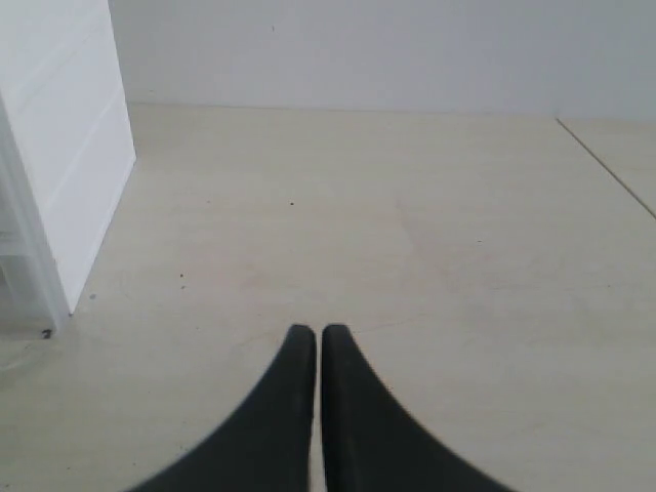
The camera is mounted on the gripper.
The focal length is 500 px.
* **depth at the surface at <618, 320>:** 359 millimeters.
* **measured depth of the surface at <74, 22>:** 352 millimeters.
* **lens-to-surface at <533, 109> distance:** 665 millimeters.
* **depth at the surface at <590, 393>:** 305 millimeters.
* **the surface at <326, 84> z-depth:** 628 millimeters.
